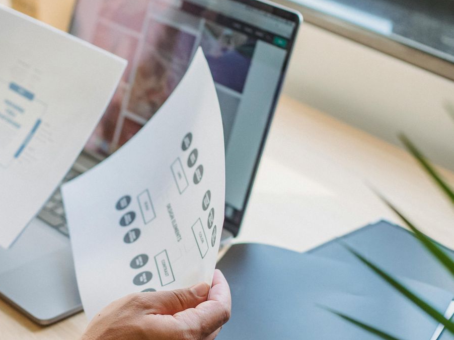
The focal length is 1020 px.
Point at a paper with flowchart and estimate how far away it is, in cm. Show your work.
Location: (152, 202)
Opposite edges: (91, 315), (211, 77)
Apparent size = √((211 - 91)² + (315 - 77)²) = 267 px
Real size ≈ 26.0 cm
Depth = focal length · real size / apparent size = 1020 · 26.0 / 267 = 99.3 cm
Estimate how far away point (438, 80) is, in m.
1.43
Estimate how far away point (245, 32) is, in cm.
111.0
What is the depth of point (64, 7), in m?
1.51
